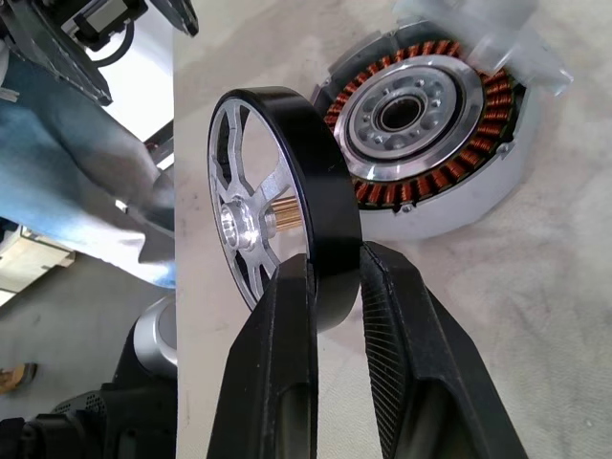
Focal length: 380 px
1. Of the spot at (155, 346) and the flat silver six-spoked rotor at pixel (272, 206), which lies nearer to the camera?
The flat silver six-spoked rotor at pixel (272, 206)
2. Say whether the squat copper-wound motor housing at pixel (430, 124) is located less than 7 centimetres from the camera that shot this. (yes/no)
No
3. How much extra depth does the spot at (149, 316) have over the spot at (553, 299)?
24.1 centimetres
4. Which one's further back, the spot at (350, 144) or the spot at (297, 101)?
The spot at (350, 144)
